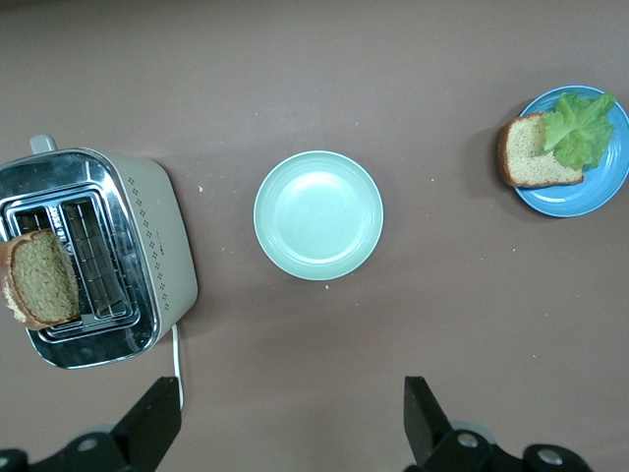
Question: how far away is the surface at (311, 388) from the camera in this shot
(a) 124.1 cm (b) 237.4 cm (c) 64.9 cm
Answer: c

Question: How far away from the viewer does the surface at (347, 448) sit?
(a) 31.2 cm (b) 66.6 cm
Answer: b

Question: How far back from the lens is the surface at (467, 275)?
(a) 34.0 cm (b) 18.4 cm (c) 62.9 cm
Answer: c

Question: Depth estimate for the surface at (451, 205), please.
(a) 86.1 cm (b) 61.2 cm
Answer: b

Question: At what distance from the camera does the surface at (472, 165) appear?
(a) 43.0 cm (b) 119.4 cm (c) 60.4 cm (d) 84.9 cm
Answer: c

